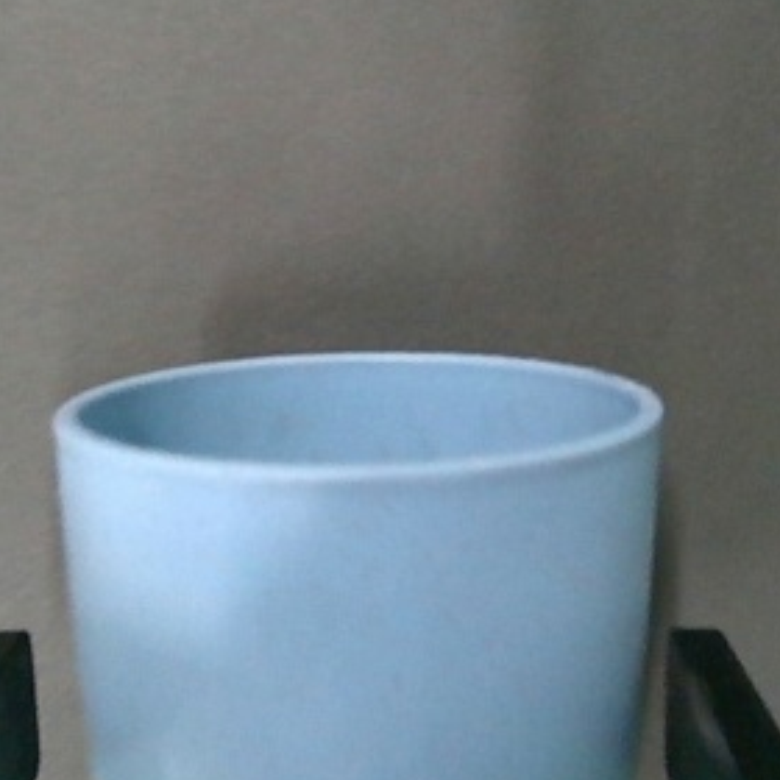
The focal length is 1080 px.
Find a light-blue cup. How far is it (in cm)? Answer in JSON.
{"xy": [360, 569], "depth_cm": 11.8}
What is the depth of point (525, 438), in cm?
17.2
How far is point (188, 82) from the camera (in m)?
0.186
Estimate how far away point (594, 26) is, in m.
0.188
